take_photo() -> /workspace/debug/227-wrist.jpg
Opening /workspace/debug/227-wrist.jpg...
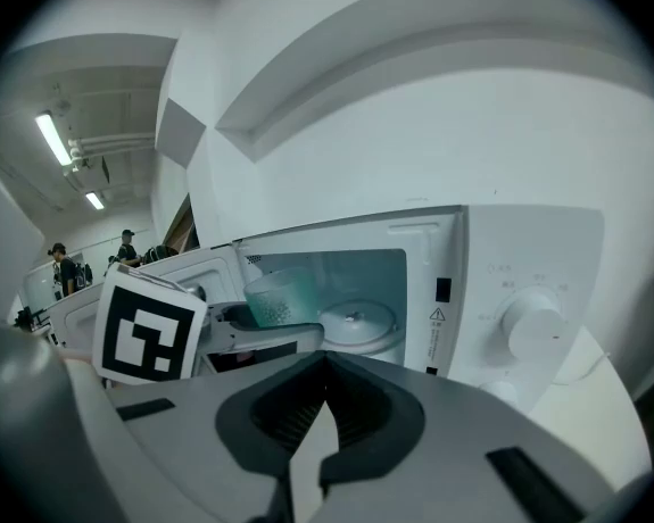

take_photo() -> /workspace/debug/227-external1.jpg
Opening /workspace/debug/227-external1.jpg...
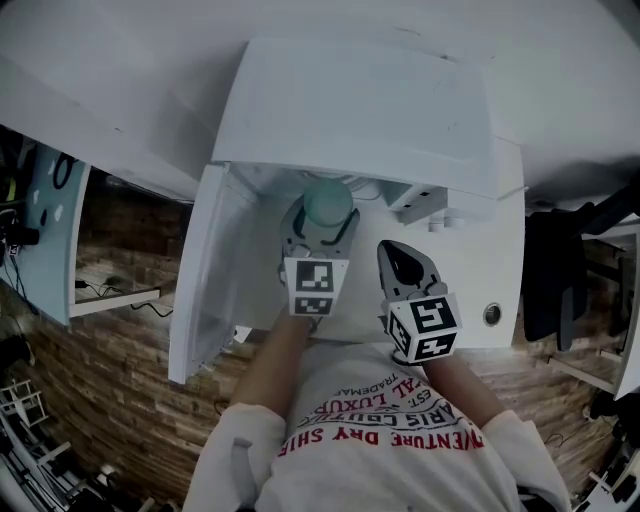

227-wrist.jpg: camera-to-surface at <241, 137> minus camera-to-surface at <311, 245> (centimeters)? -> 39.1 cm, approximately.
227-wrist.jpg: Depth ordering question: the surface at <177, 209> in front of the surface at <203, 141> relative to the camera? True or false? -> false
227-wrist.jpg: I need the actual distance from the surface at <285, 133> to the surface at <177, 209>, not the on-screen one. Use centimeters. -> I get 136.8 cm.
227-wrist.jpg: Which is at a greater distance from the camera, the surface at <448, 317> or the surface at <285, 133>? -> The surface at <285, 133>.
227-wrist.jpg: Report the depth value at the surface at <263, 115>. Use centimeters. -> The camera is 52.4 cm from the surface at <263, 115>.
